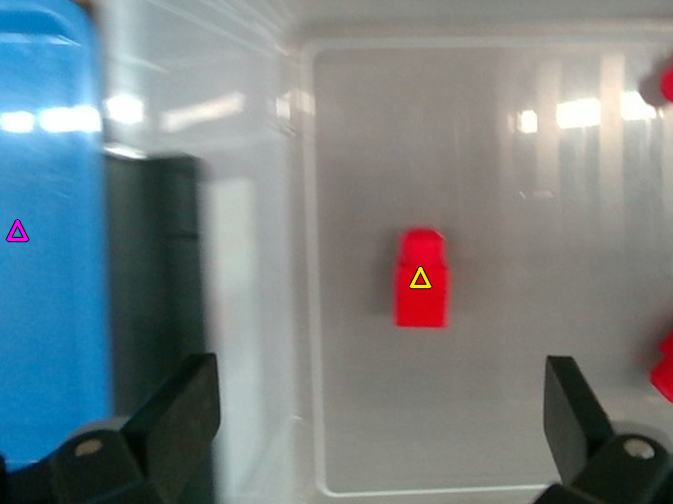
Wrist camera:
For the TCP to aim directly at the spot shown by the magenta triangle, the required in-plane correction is 25.0 centimeters to the left and 1.1 centimeters up.
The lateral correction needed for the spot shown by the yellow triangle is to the right.
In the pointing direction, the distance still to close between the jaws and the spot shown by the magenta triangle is 19.5 centimeters.
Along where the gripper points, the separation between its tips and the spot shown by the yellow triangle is 16.7 centimeters.
